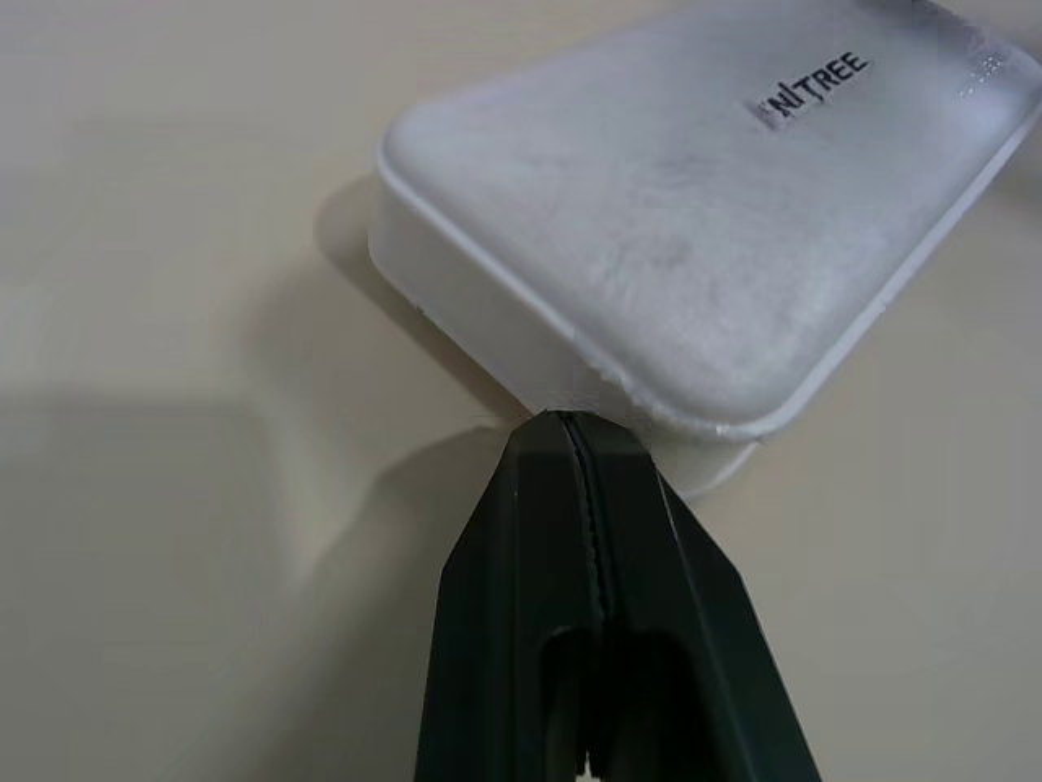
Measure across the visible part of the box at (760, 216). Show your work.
Actual size: about 8.1 cm
Endpoints: (566, 54), (878, 315)
Size in pixels = sqrt((878 - 566)^2 + (315 - 54)^2) = 407 px
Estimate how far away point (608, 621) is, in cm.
6.0
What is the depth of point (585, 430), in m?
0.085
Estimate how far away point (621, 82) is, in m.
0.133
